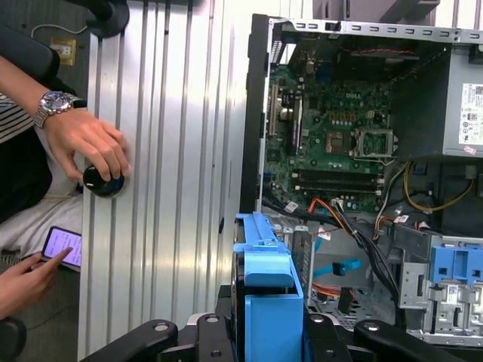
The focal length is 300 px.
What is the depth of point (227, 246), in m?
0.550
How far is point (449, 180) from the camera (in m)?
0.510
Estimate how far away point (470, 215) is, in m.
0.441
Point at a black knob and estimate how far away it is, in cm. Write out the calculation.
Location: (102, 182)
Edge pixels: (83, 177), (120, 189)
Size in the image = √((120 - 83)² + (189 - 177)²) = 39 px
Physical size ≈ 6.2 cm
Distance = focal length × physical size / size in the image = 300 × 6.2 / 39 = 47.7 cm
